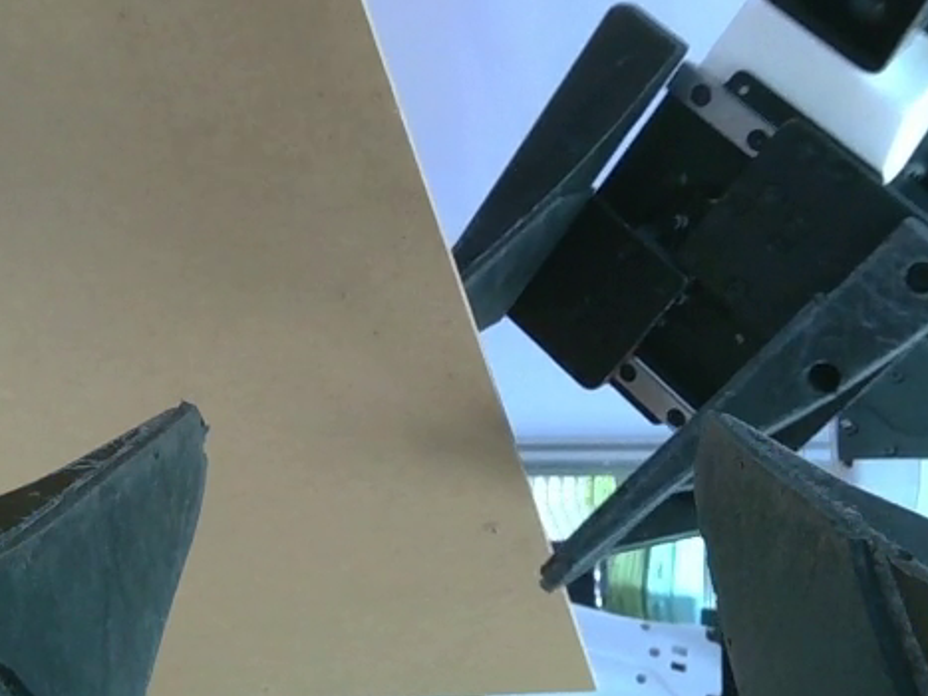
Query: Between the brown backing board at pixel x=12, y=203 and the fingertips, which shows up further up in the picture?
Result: The brown backing board at pixel x=12, y=203 is further up in the picture.
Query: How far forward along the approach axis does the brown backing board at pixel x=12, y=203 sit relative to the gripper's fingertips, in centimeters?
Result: 4.7 cm ahead.
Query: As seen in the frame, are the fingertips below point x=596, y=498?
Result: No.
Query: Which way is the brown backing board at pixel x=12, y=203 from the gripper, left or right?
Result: Left!
